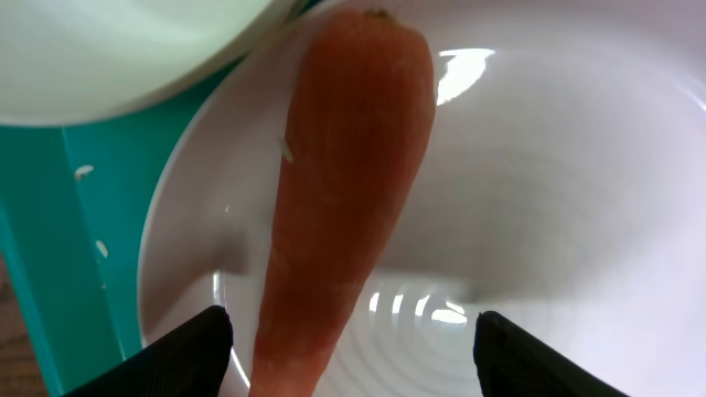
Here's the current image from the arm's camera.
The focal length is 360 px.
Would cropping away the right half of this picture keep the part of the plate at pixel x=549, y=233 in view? no
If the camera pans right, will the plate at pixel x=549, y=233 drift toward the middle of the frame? yes
